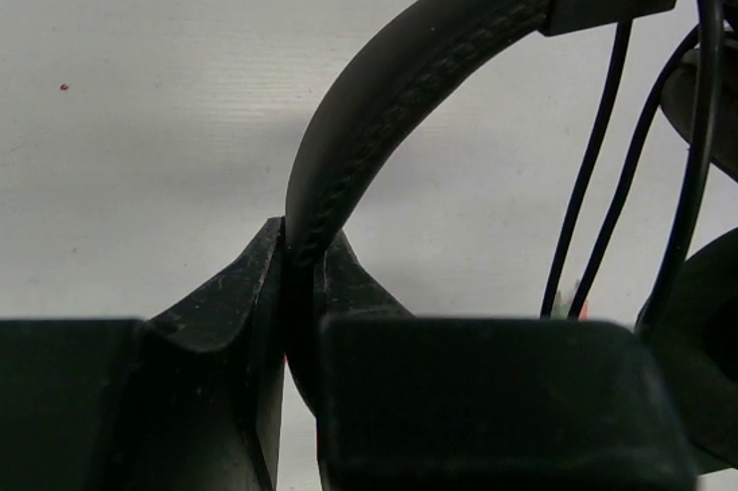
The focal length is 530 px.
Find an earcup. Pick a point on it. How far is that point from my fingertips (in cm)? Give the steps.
Where the fingertips would meet: pixel (306, 234), depth ≈ 14.9 cm
Earcup: pixel (707, 341), depth ≈ 15.2 cm
Forward = object depth - fingertip depth = 15.2 - 14.9 = 0.3 cm
Right of the fingertips ≈ 11.6 cm
Down from the fingertips ≈ 3.2 cm
Straight-line distance = √(forward² + right² + down²) = √(0.3² + 11.6² + 3.2²) = 12.0 cm
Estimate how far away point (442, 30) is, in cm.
9.4
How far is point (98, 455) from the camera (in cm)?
3.4
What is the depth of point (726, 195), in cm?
41.0
